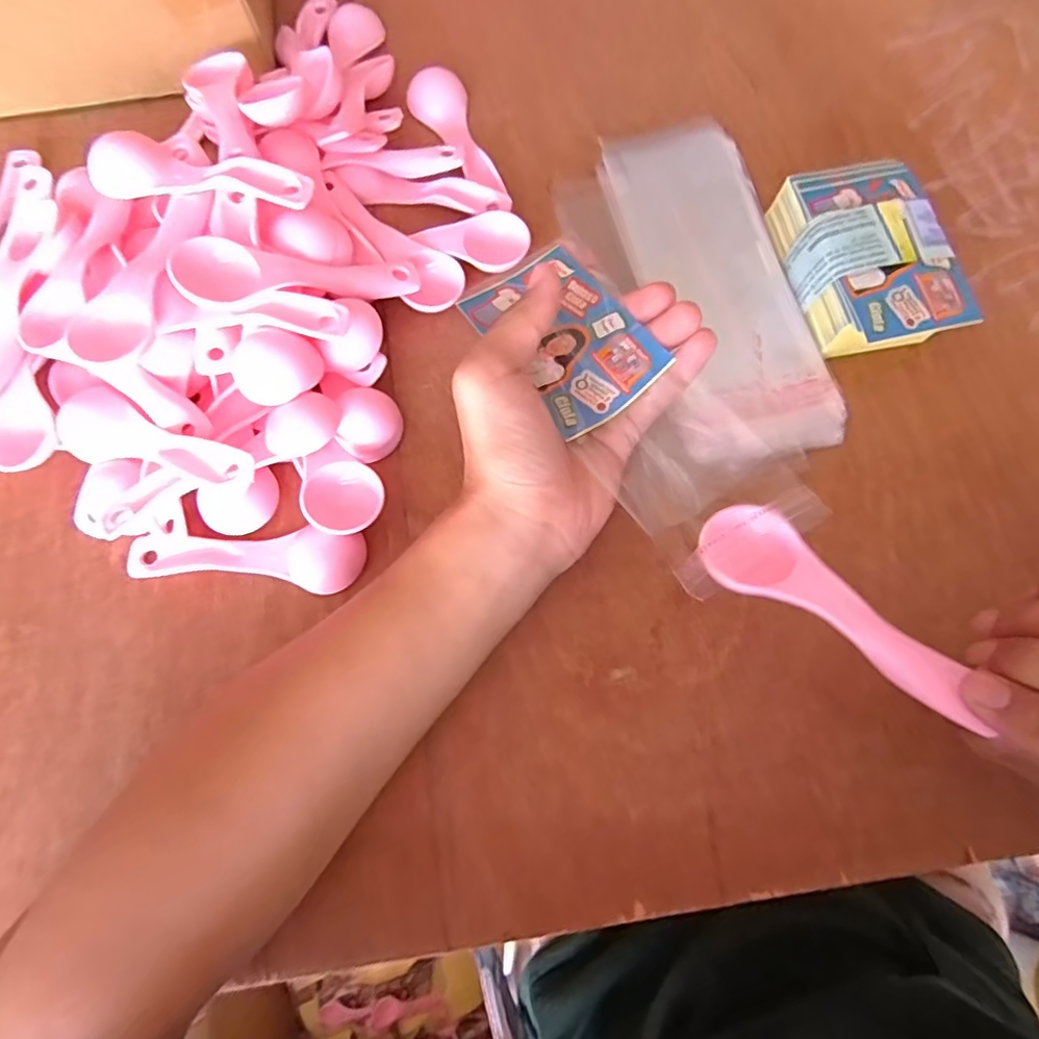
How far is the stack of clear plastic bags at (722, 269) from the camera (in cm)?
31.9
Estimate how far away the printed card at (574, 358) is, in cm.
26.9
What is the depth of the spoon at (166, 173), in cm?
28.5
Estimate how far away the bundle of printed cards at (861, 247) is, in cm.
30.7
